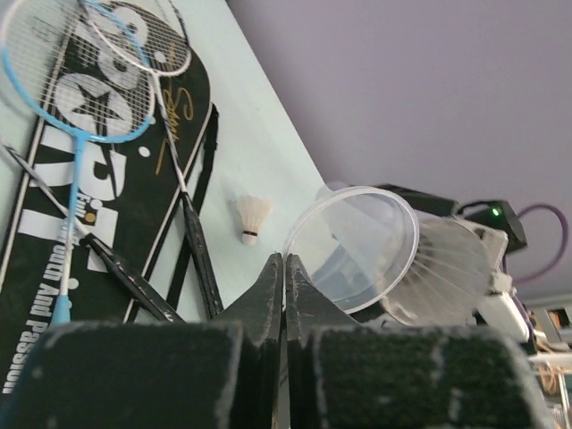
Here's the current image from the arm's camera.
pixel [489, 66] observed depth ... 0.694 meters.
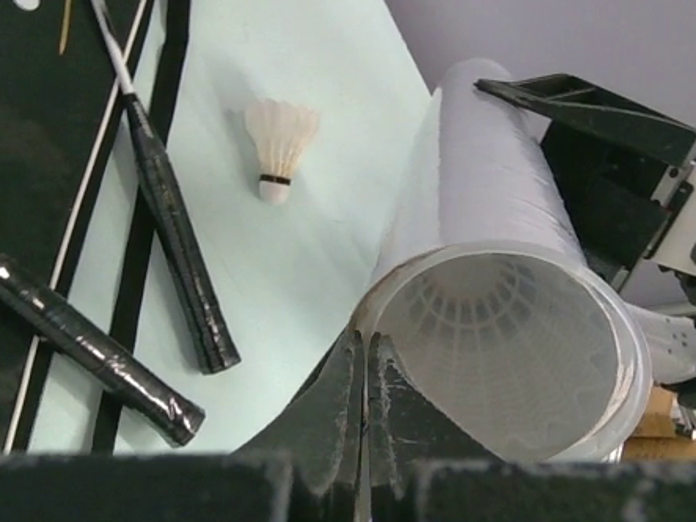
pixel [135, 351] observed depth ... 0.425 meters.
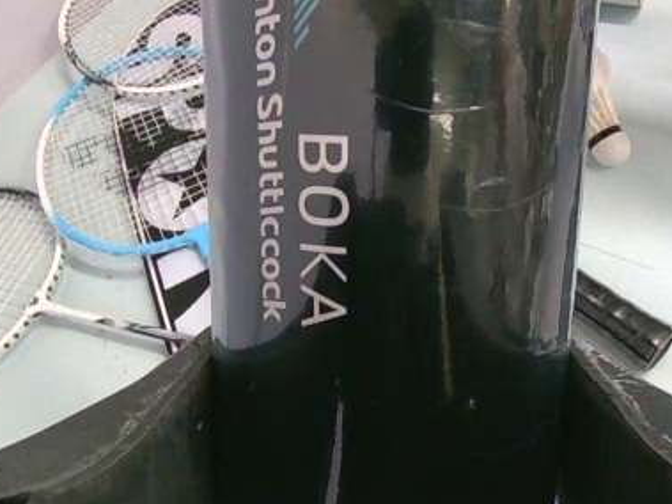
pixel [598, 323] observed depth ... 0.401 meters.
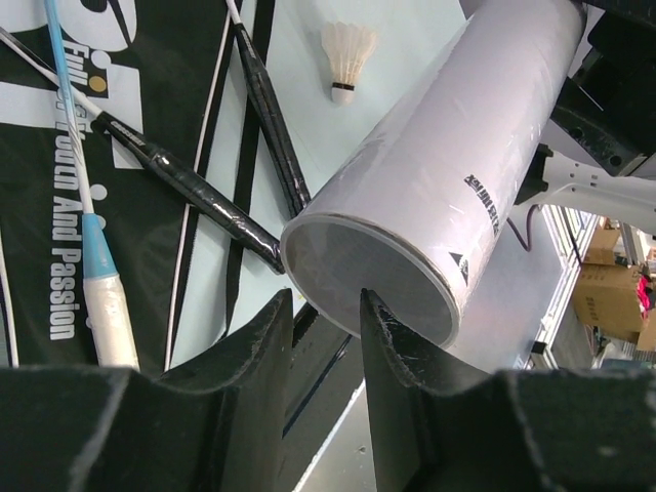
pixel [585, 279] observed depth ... 3.340 meters.
